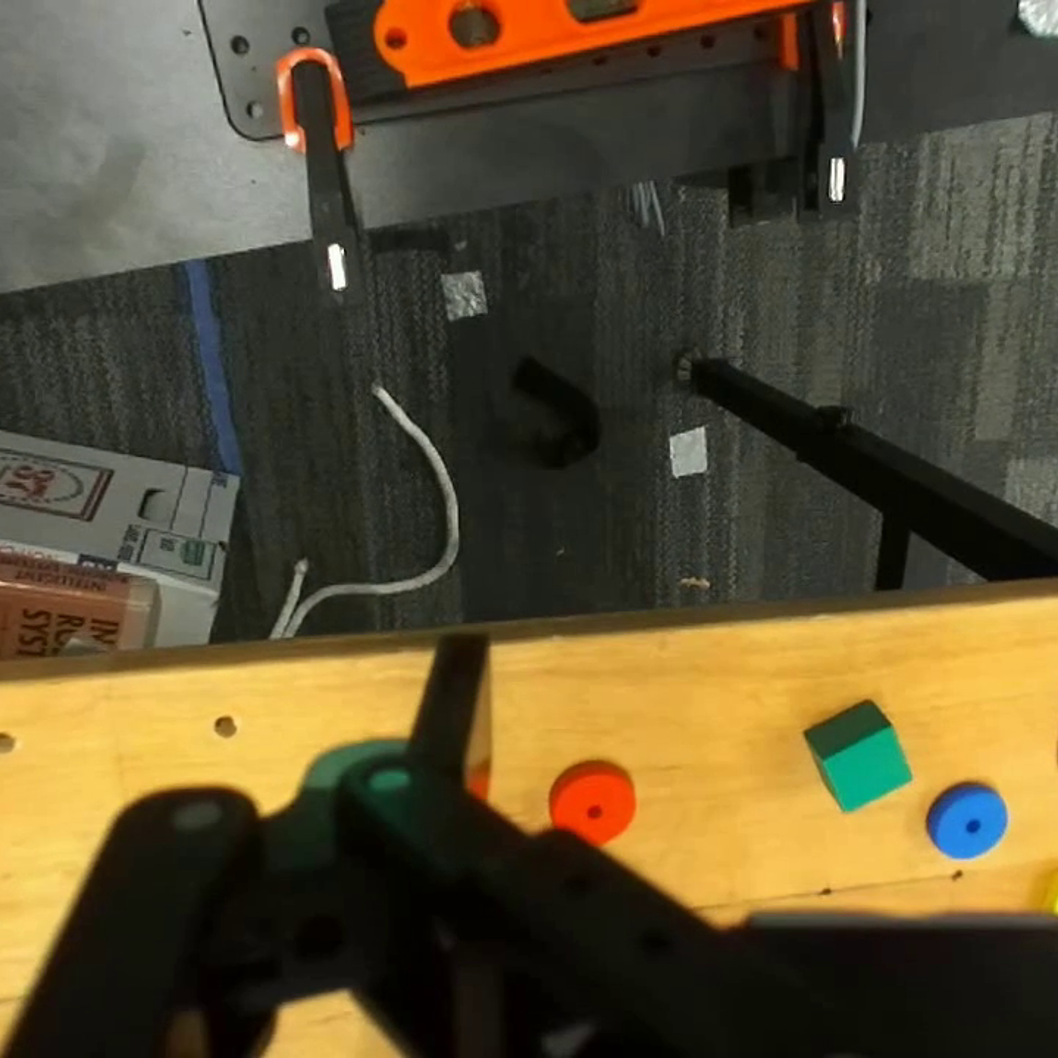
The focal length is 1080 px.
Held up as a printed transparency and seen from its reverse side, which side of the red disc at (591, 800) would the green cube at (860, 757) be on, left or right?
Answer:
Left.
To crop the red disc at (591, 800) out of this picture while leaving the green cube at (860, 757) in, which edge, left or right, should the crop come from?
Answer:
Left.
